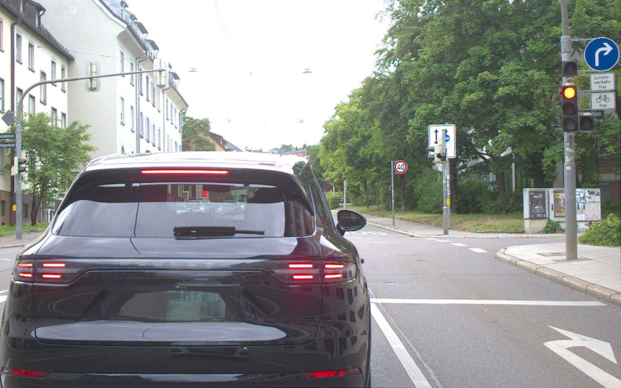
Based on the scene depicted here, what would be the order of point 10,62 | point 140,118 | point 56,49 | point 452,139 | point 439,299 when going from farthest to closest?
point 140,118 → point 56,49 → point 10,62 → point 452,139 → point 439,299

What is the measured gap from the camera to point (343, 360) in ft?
17.5

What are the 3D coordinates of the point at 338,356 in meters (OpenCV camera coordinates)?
(0.15, 0.80, 5.36)

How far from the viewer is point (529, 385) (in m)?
8.30

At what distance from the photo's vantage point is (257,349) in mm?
5303

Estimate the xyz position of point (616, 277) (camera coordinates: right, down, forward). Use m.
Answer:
(4.57, 1.28, 16.46)

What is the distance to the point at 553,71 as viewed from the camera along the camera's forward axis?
39.6 metres

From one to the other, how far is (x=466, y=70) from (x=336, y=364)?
3885 centimetres

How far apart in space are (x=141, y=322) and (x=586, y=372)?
15.9 ft

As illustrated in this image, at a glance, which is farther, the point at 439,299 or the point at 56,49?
the point at 56,49

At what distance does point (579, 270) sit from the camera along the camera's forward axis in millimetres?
17765

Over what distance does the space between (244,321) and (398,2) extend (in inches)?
1985

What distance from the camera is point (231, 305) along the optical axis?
530cm

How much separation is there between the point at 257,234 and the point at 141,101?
70.3 meters

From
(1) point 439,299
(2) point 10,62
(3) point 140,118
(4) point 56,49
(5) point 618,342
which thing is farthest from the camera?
(3) point 140,118

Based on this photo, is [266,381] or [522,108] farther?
[522,108]

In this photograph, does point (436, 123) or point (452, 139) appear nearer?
point (452, 139)

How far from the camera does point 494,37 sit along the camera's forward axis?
42438 mm

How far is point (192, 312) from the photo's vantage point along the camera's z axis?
5.27 metres

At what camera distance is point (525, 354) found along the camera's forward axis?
32.5 ft

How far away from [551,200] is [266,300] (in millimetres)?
32273

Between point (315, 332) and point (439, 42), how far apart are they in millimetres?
42046

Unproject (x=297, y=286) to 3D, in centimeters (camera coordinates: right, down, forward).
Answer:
(-5, 47, 542)
